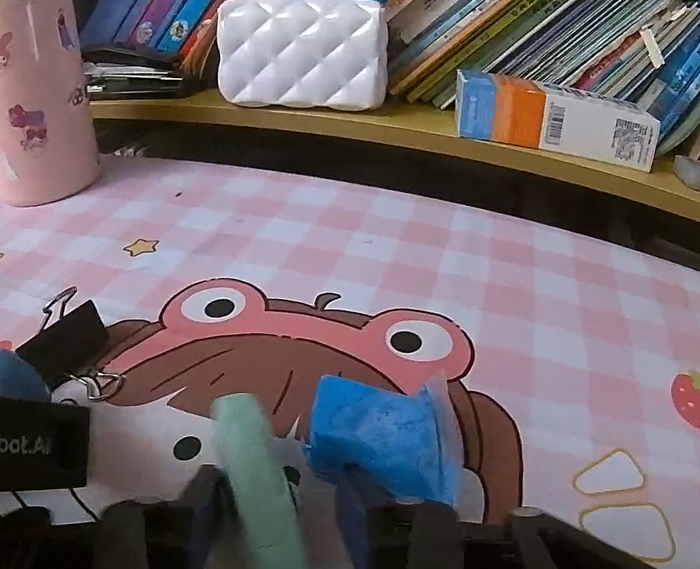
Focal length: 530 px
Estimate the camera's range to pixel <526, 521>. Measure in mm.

~84 millimeters

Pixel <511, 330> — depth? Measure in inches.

~9.5 inches

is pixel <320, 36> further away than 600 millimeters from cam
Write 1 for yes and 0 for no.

0

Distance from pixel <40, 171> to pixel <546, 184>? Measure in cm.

~35.5 centimeters

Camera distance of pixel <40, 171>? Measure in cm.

~32.9 centimeters

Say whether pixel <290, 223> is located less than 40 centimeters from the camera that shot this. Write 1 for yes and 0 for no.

1

